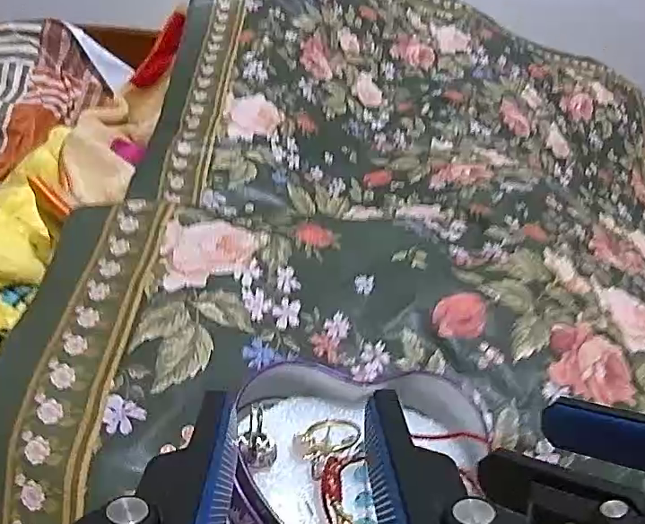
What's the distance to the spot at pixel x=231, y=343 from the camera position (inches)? 9.4 in
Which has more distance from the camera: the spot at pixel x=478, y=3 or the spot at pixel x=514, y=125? the spot at pixel x=478, y=3
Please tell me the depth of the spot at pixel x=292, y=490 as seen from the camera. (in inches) 6.9 in
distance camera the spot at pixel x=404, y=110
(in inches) 23.4 in
